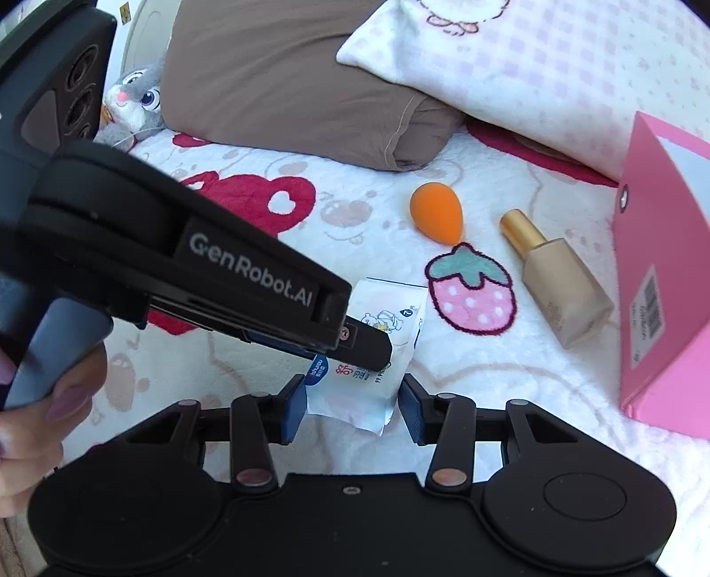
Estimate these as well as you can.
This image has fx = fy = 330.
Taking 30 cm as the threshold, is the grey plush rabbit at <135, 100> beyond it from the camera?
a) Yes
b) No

a

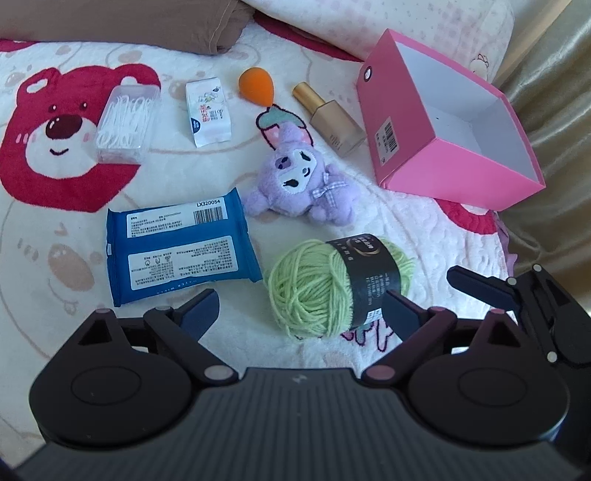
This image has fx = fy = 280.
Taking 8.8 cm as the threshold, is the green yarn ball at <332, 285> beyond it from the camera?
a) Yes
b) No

a

